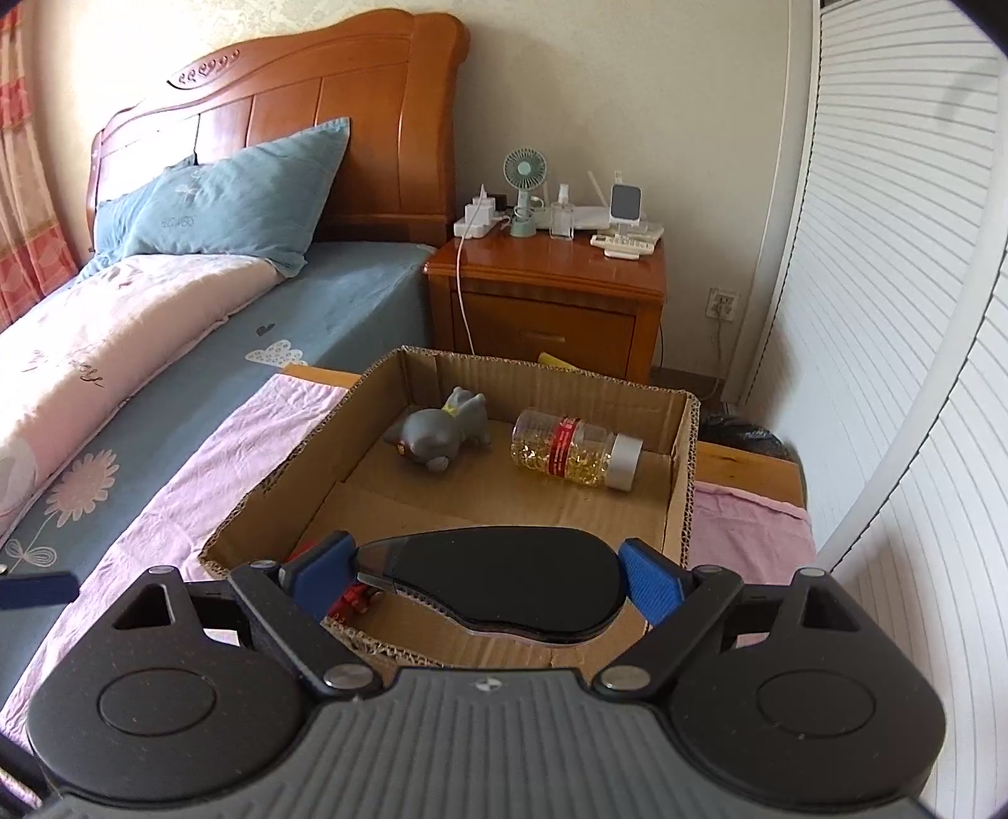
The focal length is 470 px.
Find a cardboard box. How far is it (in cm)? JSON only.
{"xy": [344, 479], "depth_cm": 36.0}
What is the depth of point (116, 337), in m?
0.581
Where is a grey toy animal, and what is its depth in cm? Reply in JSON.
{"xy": [428, 436], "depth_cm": 33.1}
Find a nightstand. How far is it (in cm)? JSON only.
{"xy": [537, 294], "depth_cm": 87.2}
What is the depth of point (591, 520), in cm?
32.1
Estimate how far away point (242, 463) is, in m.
0.394
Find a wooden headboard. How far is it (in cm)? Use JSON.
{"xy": [383, 69], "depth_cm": 86.2}
